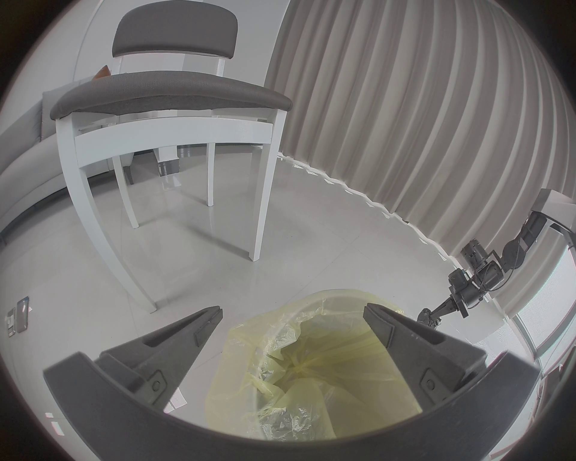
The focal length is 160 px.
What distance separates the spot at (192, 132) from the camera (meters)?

It's 0.173 meters away.

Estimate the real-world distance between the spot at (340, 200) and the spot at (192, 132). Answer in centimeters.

105.1 centimeters or so.

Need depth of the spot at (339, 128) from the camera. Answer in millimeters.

About 1206 millimeters from the camera.

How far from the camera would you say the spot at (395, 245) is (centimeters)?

79.2 centimeters.

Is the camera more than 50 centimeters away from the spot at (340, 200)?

Yes

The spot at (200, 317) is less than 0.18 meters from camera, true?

Yes

